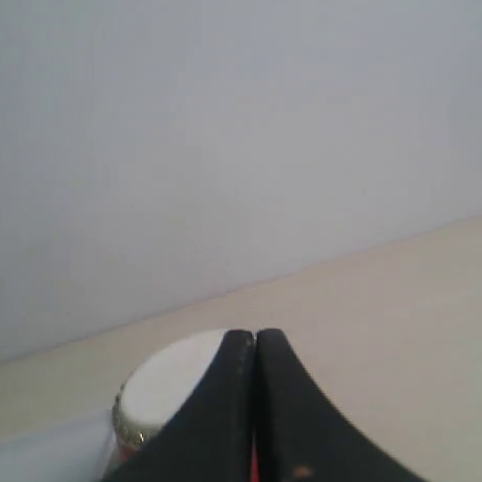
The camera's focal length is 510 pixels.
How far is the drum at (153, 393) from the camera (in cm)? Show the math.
Real span ≈ 9.8 cm
Edge pixels: (117, 436), (207, 331)
Span in pixels = sqrt((207 - 117)^2 + (436 - 331)^2) = 138 px
Distance = focal length * real span / span in pixels = 510 * 9.8 / 138 = 36.2 cm
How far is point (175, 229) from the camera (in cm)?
68.8
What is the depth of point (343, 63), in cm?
60.2
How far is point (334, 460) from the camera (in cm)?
6.8
